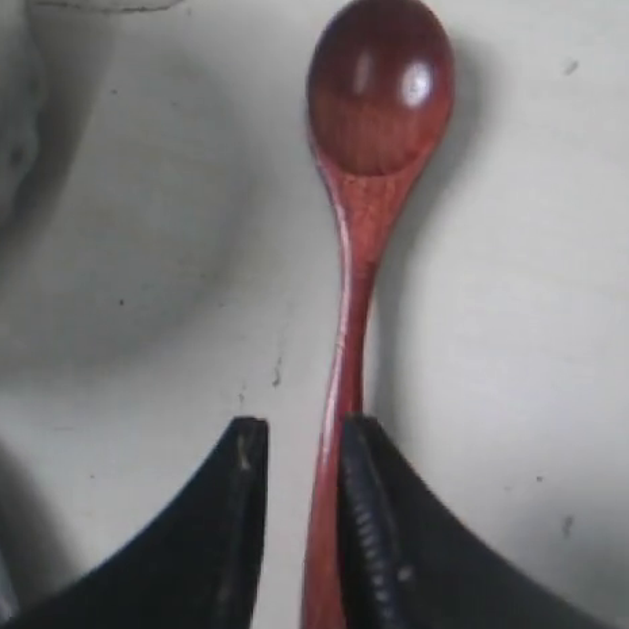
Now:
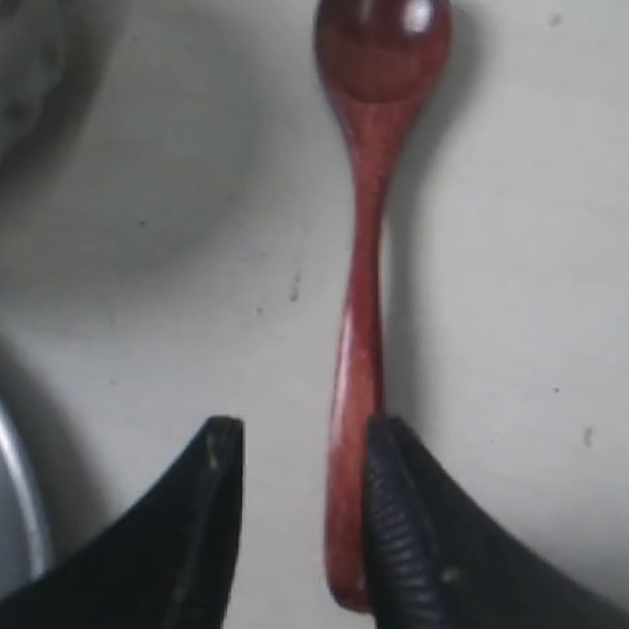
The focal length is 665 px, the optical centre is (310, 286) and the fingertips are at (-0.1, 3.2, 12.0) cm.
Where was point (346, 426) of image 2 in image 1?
[324, 528]
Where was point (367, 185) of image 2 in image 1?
[356, 270]
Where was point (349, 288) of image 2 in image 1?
[334, 372]
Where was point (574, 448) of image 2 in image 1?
[553, 538]
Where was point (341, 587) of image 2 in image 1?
out of view
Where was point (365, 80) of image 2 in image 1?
[359, 149]
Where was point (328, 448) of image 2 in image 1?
[305, 556]
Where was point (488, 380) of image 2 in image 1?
[472, 470]
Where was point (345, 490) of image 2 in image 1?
[321, 597]
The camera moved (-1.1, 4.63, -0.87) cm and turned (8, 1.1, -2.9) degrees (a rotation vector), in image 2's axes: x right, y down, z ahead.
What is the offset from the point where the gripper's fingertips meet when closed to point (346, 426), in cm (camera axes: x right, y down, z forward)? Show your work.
In image 1: (324, 528)
Lens distortion: small
Without the rotation = (324, 528) rotated by (-8, -1.1, 2.9) degrees = (296, 640)
Shift in y = 640 - 426 = 214 px
Pixels from centre = 640 - 286 = 354 px
Depth = (focal length * move down - pixels from centre * move ahead) / shift = (665 * 4.63 - 354 * (-0.87)) / 214 = (3078.95 - (-307.98)) / 214 = 3386.93 / 214 = 15.8 cm
Right of the camera = (x - centre x) * depth / focal length = (346 - 310) * 15.8 / 665 = 0.9 cm
Down from the camera = (y - centre y) * depth / focal length = (426 - 286) * 15.8 / 665 = 3.3 cm
Offset = (right, down, depth) - fingertips = (0.9, 3.3, 15.8) - (-0.1, 3.2, 12.0) = (1.0, 0.1, 3.8) cm
Between the fingers? no
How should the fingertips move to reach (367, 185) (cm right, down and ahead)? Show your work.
In image 1: (356, 270)
Lens distortion: small
Without the rotation = (356, 270) rotated by (-8, -1.1, 2.9) degrees = (342, 365)
Shift in y = 365 - 185 = 180 px
Pixels from centre = 365 - 286 = 79 px
Depth = (focal length * move down - pixels from centre * move ahead) / shift = (665 * 4.63 - 79 * (-0.87)) / 180 = (3078.95 - (-68.73)) / 180 = 3147.68 / 180 = 17.5 cm
Right of the camera = (x - centre x) * depth / focal length = (367 - 310) * 17.5 / 665 = 1.5 cm
Down from the camera = (y - centre y) * depth / focal length = (185 - 286) * 17.5 / 665 = -2.7 cm
Offset = (right, down, depth) - fingertips = (1.5, -2.7, 17.5) - (-0.1, 3.2, 12.0) = (1.6, -5.9, 5.5) cm
Between the fingers? no
